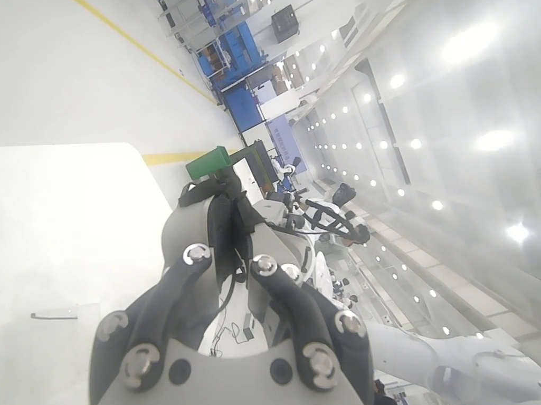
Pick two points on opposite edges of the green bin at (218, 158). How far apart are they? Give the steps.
True size ≈ 50.7 cm
Opposite edges: (188, 171), (228, 154)
Size in pixels = √((228 − 188)² + (171 − 154)²) = 43 px
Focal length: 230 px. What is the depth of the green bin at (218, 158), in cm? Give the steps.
Depth = focal length × true size / size in pixels = 230 × 50.7 / 43 = 271.2 cm
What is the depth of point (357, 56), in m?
5.75
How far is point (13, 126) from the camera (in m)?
1.11
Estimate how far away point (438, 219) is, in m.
5.31
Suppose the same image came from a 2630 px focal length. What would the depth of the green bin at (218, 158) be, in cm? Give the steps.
Depth = focal length × true size / size in pixels = 2630 × 50.7 / 43 = 3101.0 cm
